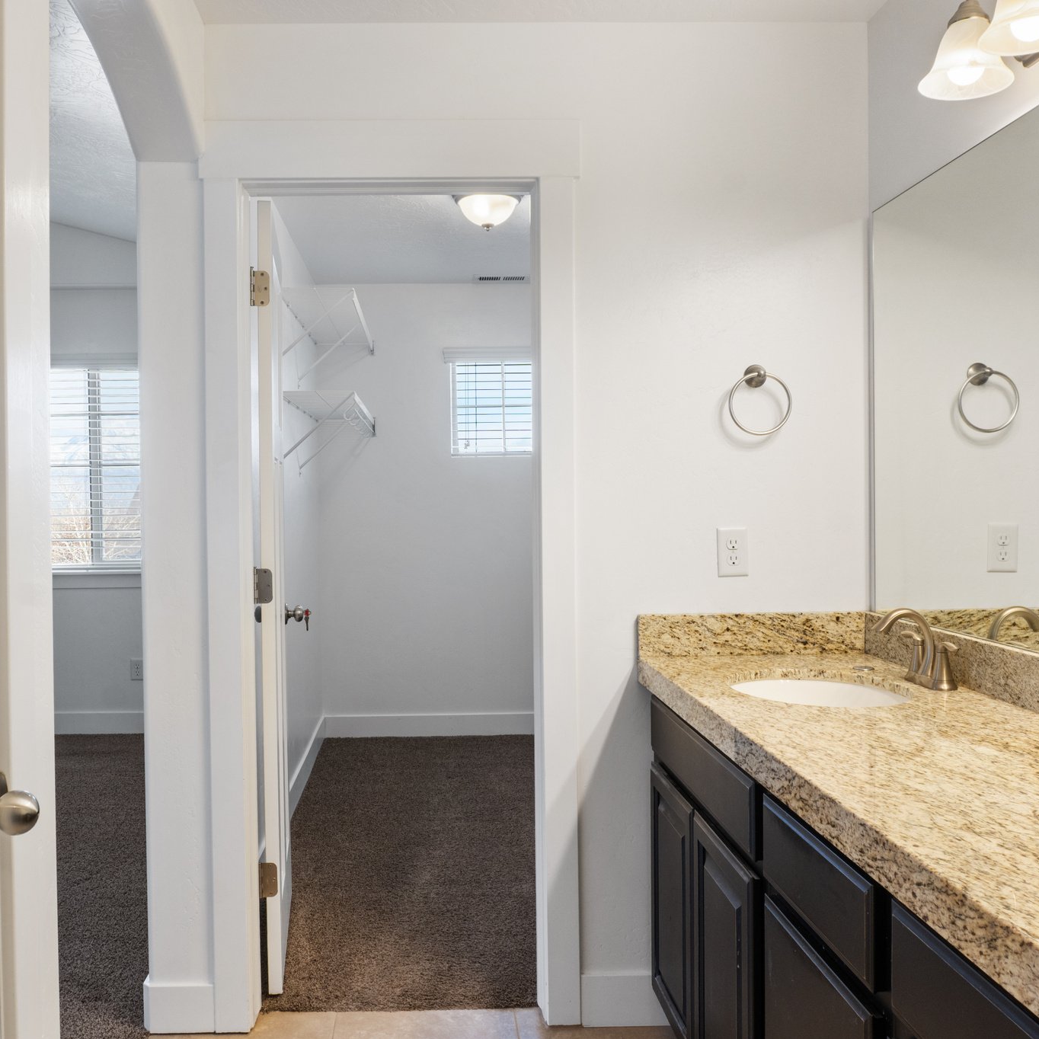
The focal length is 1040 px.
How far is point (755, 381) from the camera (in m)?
2.472
